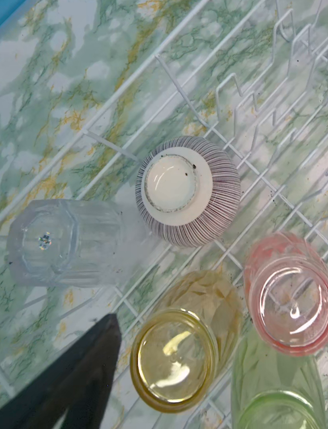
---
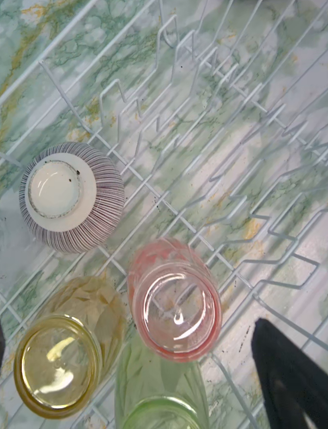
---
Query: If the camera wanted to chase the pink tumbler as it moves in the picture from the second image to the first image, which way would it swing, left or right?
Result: right
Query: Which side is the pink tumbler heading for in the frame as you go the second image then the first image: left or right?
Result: right
